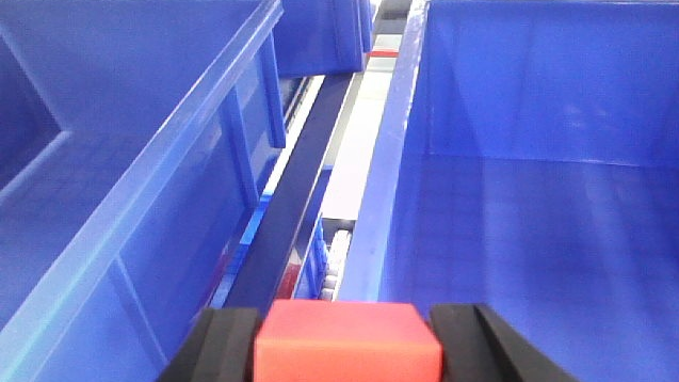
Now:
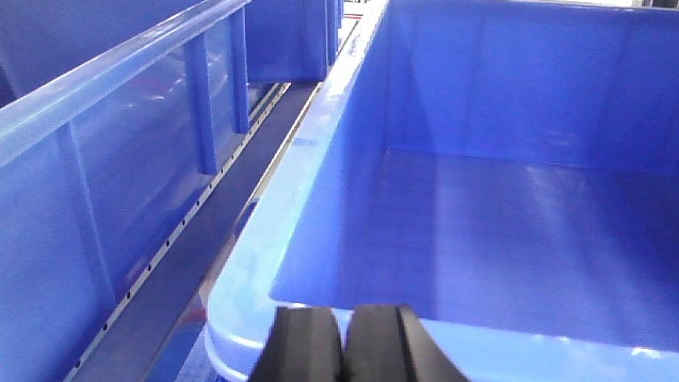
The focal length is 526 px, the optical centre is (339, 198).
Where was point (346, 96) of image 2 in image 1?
[392, 204]
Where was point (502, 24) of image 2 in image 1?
[553, 24]
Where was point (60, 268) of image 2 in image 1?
[126, 377]
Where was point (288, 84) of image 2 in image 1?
[322, 77]
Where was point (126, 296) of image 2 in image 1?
hidden
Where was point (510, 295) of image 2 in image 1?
[565, 344]
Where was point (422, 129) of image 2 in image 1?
[466, 134]
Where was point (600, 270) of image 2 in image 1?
[661, 307]
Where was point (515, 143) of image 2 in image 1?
[567, 144]
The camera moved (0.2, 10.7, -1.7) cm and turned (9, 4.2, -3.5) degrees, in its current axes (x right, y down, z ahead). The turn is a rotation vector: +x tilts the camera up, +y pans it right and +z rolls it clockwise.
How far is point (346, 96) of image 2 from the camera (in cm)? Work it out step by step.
In image 1: (392, 204)
Lens distortion: small
Without the rotation = (392, 204) rotated by (-9, -4.2, 3.5) degrees = (351, 289)
Shift in y = 289 - 96 = 193 px
Pixels from centre = 289 - 198 = 91 px
Depth = (focal length * move down - pixels from centre * move ahead) / shift = (526 * 10.7 - 91 * (-1.7)) / 193 = (5628.2 - (-154.7)) / 193 = 5782.9 / 193 = 30.0 cm
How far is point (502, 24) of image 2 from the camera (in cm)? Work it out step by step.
In image 1: (553, 24)
Lens distortion: small
Without the rotation = (553, 24) rotated by (-9, -4.2, 3.5) degrees = (510, 126)
Shift in y = 126 - 24 = 102 px
Pixels from centre = 126 - 198 = -72 px
Depth = (focal length * move down - pixels from centre * move ahead) / shift = (526 * 10.7 - (-72) * (-1.7)) / 102 = (5628.2 - 122.4) / 102 = 5505.8 / 102 = 54.0 cm
